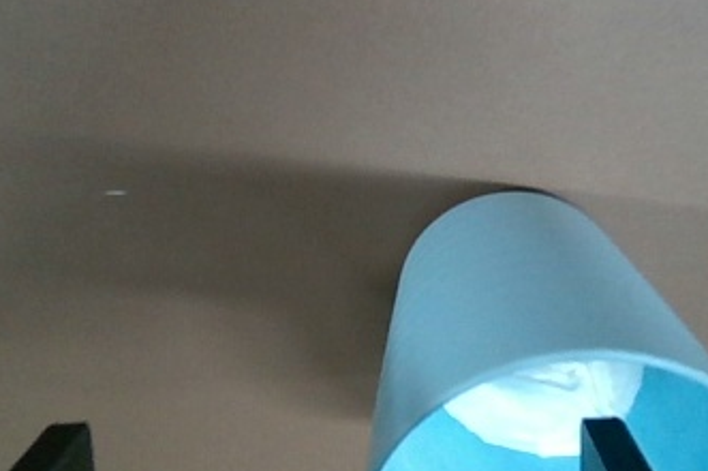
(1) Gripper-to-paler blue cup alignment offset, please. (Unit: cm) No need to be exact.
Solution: Right by 3 centimeters and up by 3 centimeters.
